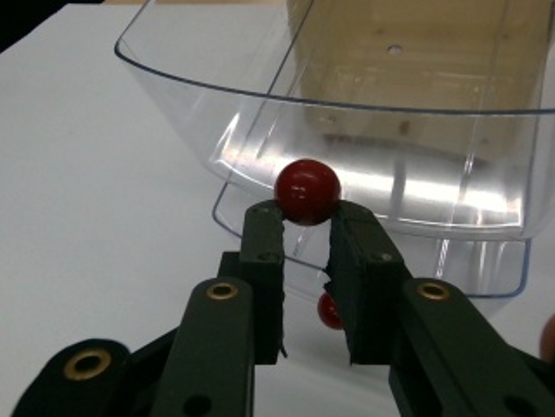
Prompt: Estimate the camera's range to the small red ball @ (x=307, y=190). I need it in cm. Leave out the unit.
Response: 9.8

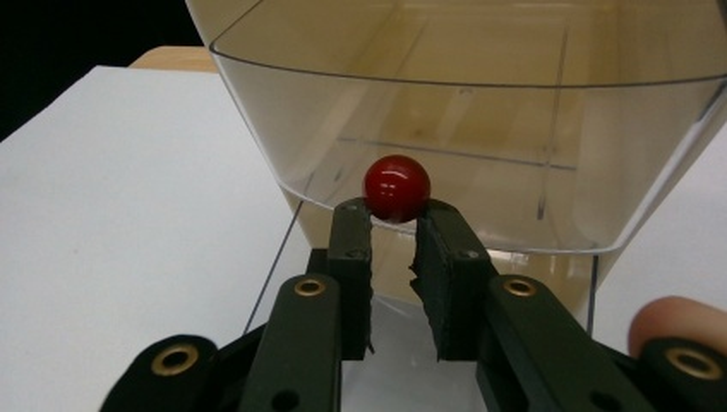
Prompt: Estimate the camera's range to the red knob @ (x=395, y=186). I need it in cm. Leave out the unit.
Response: 9.6

